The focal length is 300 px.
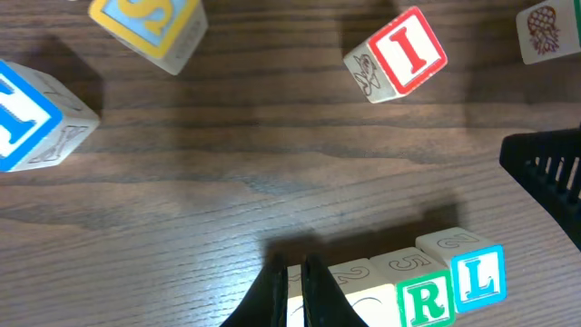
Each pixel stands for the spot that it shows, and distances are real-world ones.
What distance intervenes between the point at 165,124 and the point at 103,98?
30 millimetres

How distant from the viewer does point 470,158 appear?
17.4cm

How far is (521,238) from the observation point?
0.611ft

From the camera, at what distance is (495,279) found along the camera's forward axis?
0.488 ft

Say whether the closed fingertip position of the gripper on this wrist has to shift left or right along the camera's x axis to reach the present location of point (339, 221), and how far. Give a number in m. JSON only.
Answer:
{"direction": "right", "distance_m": 0.027}

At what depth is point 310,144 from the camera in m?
0.16

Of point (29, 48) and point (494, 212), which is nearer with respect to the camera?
point (29, 48)

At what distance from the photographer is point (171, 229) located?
5.79 inches

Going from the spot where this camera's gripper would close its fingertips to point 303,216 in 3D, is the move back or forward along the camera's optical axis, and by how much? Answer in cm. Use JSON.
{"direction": "forward", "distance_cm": 6.4}

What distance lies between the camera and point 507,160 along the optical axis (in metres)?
0.14

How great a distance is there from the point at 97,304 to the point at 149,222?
4.8cm

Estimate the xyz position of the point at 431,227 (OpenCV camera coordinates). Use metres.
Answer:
(0.082, 0.038, 0.174)

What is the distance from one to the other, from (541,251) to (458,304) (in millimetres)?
92

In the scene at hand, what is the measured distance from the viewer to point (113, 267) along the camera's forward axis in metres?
0.14

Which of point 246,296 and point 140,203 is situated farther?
point 140,203

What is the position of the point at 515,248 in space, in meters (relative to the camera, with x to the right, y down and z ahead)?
(0.142, 0.054, 0.186)

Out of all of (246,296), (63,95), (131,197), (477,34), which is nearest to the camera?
(246,296)

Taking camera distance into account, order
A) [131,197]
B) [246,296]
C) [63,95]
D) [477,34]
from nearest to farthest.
1. [246,296]
2. [63,95]
3. [131,197]
4. [477,34]

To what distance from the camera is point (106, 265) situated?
0.14m

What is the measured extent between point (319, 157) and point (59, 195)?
12.6 cm

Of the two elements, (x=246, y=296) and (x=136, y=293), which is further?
(x=136, y=293)

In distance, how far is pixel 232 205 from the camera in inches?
5.97

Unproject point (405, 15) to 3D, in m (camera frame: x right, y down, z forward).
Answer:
(0.049, -0.065, 0.128)

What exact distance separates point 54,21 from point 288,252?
0.509 feet

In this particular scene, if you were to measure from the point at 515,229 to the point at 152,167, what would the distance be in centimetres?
21.7

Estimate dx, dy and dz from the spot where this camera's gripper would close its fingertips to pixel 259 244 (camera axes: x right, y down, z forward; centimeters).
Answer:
(-1.7, 0.9, 6.1)

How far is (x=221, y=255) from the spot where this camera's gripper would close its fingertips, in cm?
6.9
